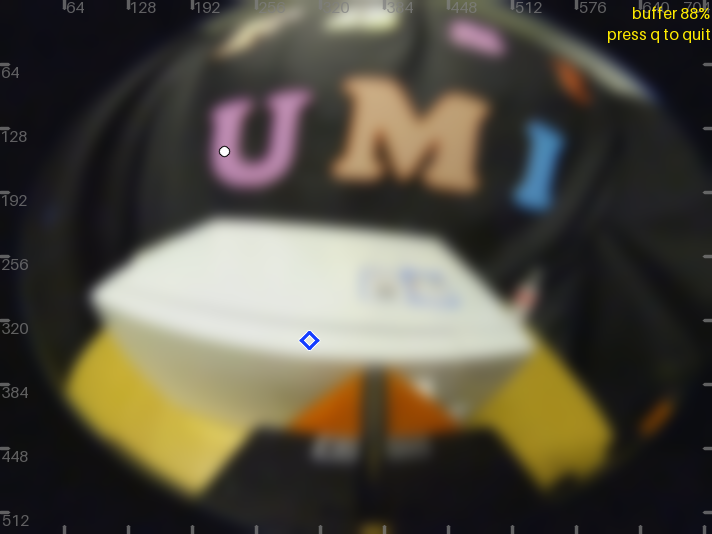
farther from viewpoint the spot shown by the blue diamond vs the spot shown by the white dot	the spot shown by the white dot
